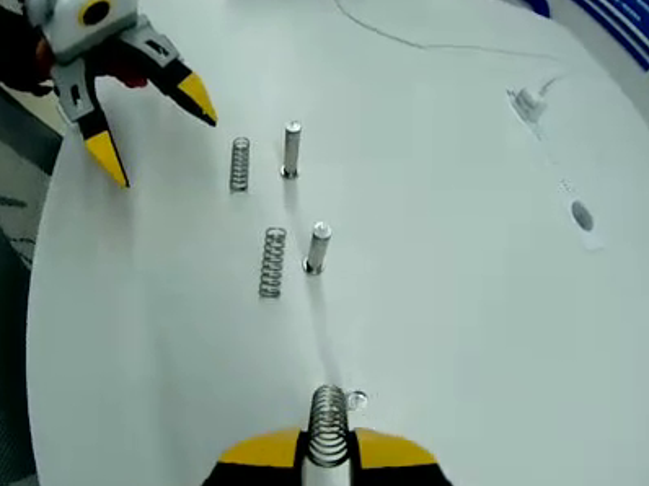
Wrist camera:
What's the depth to point (565, 296)? Roughly is fine. Answer: 283 millimetres.
From the camera's point of view, is point (503, 43) or point (361, 326) farther away? Answer: Point (503, 43).
Let me know the depth of point (494, 152). Roughly is fine. Answer: 355 millimetres.
